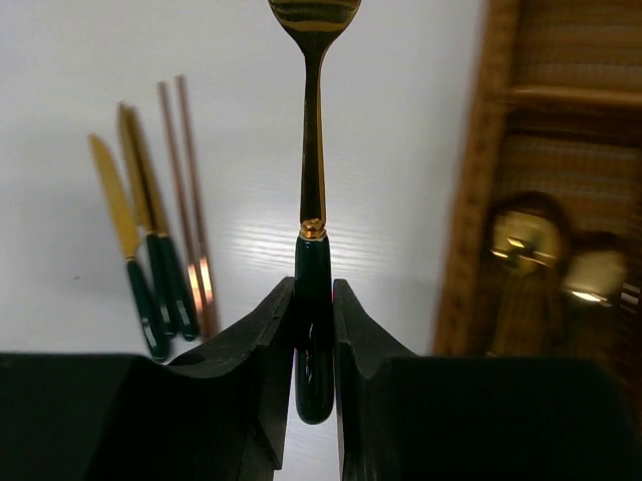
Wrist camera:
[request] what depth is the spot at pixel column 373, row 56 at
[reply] 11.0 inches.
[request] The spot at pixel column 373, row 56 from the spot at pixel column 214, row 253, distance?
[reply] 7.3 inches.
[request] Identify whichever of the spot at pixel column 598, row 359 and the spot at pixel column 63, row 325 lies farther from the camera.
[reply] The spot at pixel column 63, row 325.
